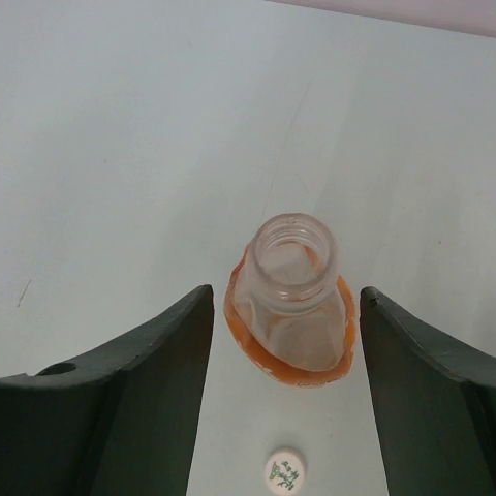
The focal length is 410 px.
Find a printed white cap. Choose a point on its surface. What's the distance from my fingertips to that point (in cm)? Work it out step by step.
Where the fingertips would meet: pixel (285, 296), depth ≈ 14.9 cm
Printed white cap: pixel (284, 471), depth ≈ 29.0 cm
Forward = object depth − fingertip depth = 29.0 − 14.9 = 14.1 cm
Right of the fingertips ≈ -0.2 cm
Down from the fingertips ≈ 14.3 cm
Total distance = √(forward² + right² + down²) = √(14.1² + (-0.2)² + 14.3²) = 20.1 cm
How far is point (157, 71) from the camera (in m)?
0.439
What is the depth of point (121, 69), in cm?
44.5
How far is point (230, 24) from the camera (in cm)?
45.4
